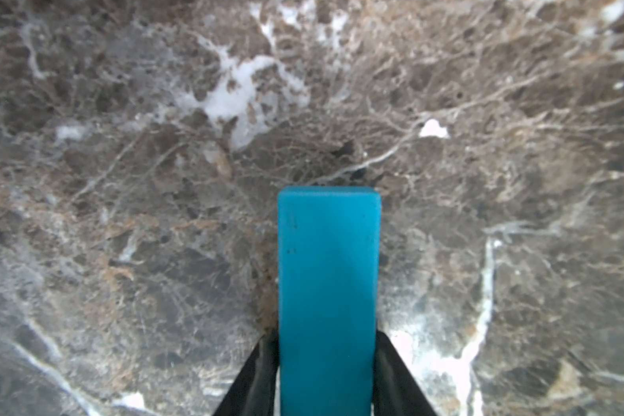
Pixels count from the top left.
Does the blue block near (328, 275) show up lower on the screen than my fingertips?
no

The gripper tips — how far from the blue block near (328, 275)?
34 mm

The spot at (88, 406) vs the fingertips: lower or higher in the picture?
lower

